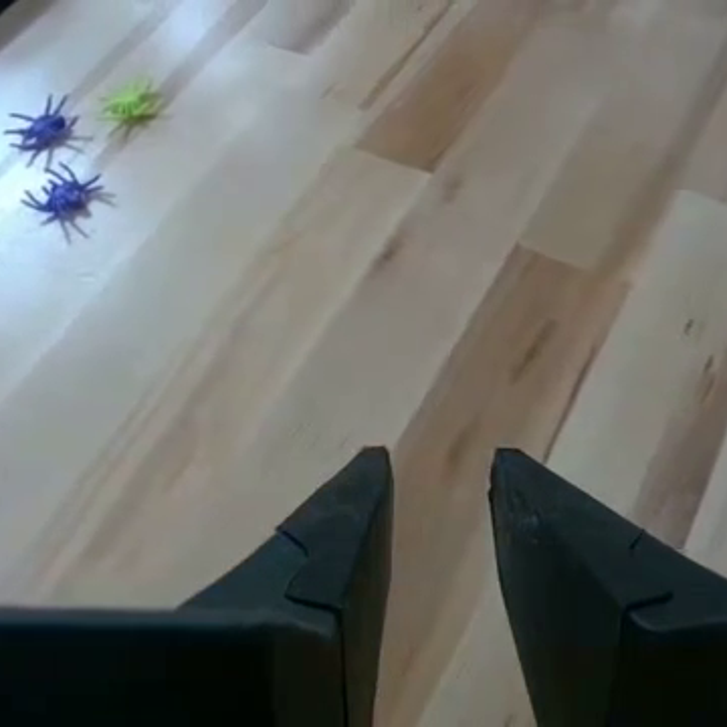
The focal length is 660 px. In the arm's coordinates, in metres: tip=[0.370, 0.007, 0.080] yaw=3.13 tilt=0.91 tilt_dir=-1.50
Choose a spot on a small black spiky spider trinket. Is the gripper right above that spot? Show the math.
Small black spiky spider trinket: at (71, 192)
Spot straight below the gripper: (458, 599)
Offset right in the picture ≈ -0.156 m
Offset up in the picture ≈ 0.171 m
Picture right, in the arm's axes = (cos(yaw), sin(yaw)) = (cos(3.13), sin(3.13)) = (-1.000, 0.012)
Picture up, in the arm's axes = (-sin(yaw), cos(yaw)) = (-0.012, -1.000)
Move = offset right * picture right + offset up * picture up = -0.156 * (-1.000, 0.012) + 0.171 * (-0.012, -1.000) = (0.154, -0.173) m
New position = tip + move = (0.370, 0.007) + (0.154, -0.173) = (0.524, -0.166) m
Distance to move = sqrt(0.154^2 + (-0.173)^2) = 0.232 m
Lined up (within 0.02 m)? 0.232 >= 0.02, so no
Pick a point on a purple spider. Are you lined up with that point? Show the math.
Purple spider: at (49, 132)
Spot straight below the gripper: (458, 599)
Offset right in the picture ≈ -0.177 m
Offset up in the picture ≈ 0.211 m
Picture right, in the arm's axes = (cos(yaw), sin(yaw)) = (cos(3.13), sin(3.13)) = (-1.000, 0.012)
Picture up, in the arm's axes = (-sin(yaw), cos(yaw)) = (-0.012, -1.000)
Move = offset right * picture right + offset up * picture up = -0.177 * (-1.000, 0.012) + 0.211 * (-0.012, -1.000) = (0.174, -0.213) m
New position = tip + move = (0.370, 0.007) + (0.174, -0.213) = (0.544, -0.206) m
Distance to move = sqrt(0.174^2 + (-0.213)^2) = 0.275 m
Lined up (within 0.02 m)? 0.275 >= 0.02, so no
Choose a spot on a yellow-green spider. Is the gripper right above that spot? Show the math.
Yellow-green spider: at (130, 108)
Spot straight below the gripper: (458, 599)
Offset right in the picture ≈ -0.140 m
Offset up in the picture ≈ 0.222 m
Picture right, in the arm's axes = (cos(yaw), sin(yaw)) = (cos(3.13), sin(3.13)) = (-1.000, 0.012)
Picture up, in the arm's axes = (-sin(yaw), cos(yaw)) = (-0.012, -1.000)
Move = offset right * picture right + offset up * picture up = -0.140 * (-1.000, 0.012) + 0.222 * (-0.012, -1.000) = (0.137, -0.224) m
New position = tip + move = (0.370, 0.007) + (0.137, -0.224) = (0.507, -0.217) m
Distance to move = sqrt(0.137^2 + (-0.224)^2) = 0.263 m
Lined up (within 0.02 m)? 0.263 >= 0.02, so no
